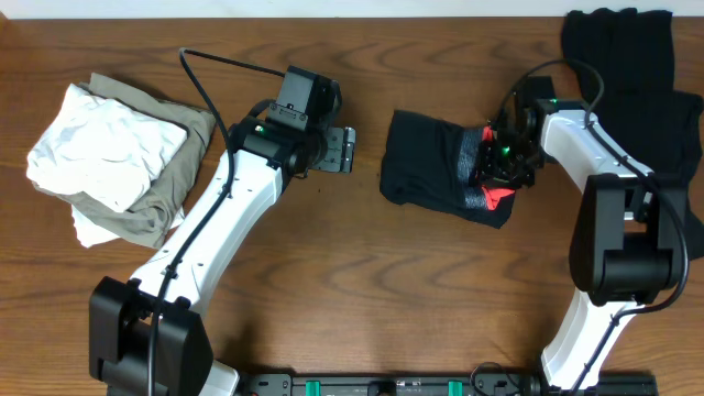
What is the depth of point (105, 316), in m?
0.418
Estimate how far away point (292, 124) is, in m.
0.594
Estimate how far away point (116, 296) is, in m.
0.418
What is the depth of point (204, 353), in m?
0.463
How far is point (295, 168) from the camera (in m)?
0.561
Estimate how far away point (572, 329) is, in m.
0.608
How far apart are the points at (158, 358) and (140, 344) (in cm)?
4.6
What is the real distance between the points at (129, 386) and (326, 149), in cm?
38.8
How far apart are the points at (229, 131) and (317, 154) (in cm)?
14.9
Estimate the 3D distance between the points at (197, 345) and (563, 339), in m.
0.450
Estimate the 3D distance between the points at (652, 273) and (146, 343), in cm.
49.8
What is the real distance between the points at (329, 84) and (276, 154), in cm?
13.9
